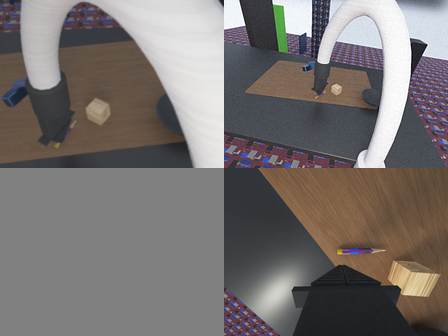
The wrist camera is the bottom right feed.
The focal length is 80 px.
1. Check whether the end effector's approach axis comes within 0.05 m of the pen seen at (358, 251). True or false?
true
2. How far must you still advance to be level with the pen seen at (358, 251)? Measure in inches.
0.9 in
